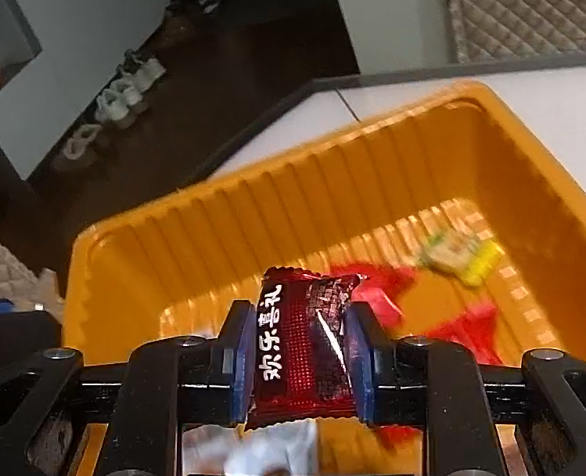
Q1. So how far away from us is the surface at [116, 52] in this picture?
a: 120.2 centimeters
b: 239.1 centimeters
A1. b

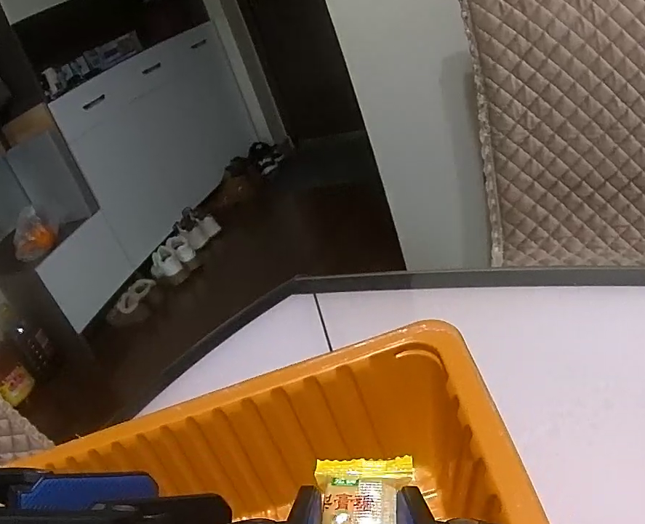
Q2. So how far away from us is the surface at [438, 74] in this picture?
a: 110.9 centimeters
b: 52.8 centimeters
A2. a

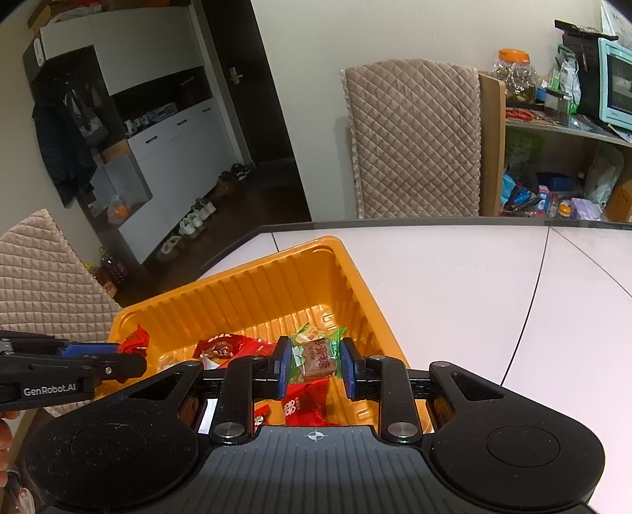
Q3. So how far away from us is the surface at [236, 215] in this picture?
a: 223.7 centimeters
b: 115.2 centimeters
A3. a

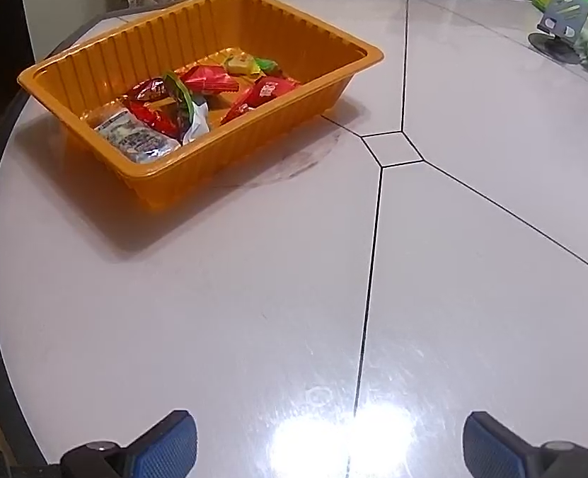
Q4. So how far away from us is the surface at [210, 416] in this picture?
a: 145.6 centimeters
b: 30.4 centimeters
c: 66.6 centimeters
A4. b

